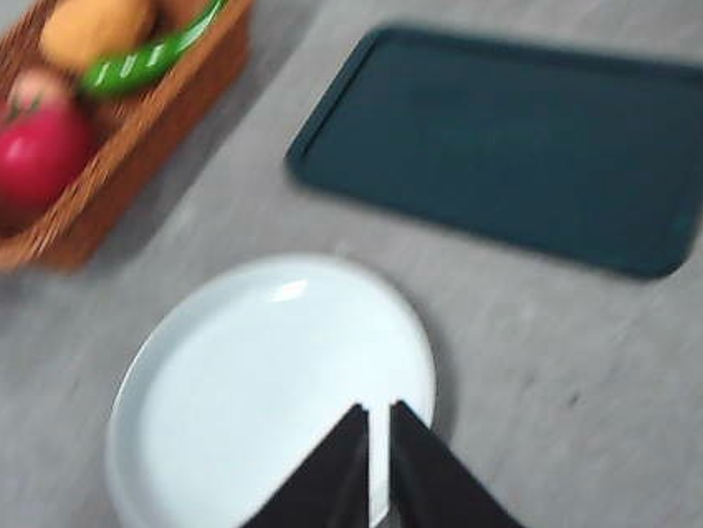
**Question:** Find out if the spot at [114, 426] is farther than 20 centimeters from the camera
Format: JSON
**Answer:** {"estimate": true}

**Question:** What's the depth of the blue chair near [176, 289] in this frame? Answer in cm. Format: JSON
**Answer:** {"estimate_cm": null}

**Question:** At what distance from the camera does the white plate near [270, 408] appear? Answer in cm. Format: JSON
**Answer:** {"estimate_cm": 42.5}

